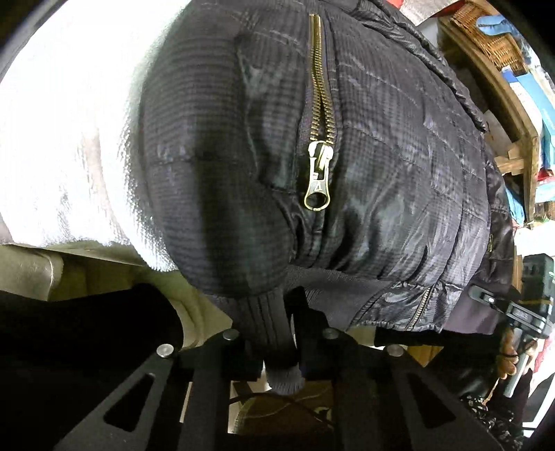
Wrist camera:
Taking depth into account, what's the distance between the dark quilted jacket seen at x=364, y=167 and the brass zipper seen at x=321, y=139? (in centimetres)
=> About 3 cm
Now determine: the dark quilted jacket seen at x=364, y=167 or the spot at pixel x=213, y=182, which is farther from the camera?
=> The dark quilted jacket seen at x=364, y=167
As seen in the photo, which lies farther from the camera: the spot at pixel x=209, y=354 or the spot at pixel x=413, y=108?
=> The spot at pixel x=413, y=108
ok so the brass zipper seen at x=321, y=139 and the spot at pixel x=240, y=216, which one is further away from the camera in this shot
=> The brass zipper seen at x=321, y=139
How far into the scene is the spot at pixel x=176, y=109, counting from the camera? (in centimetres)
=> About 6 cm
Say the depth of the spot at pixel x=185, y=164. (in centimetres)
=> About 6 cm
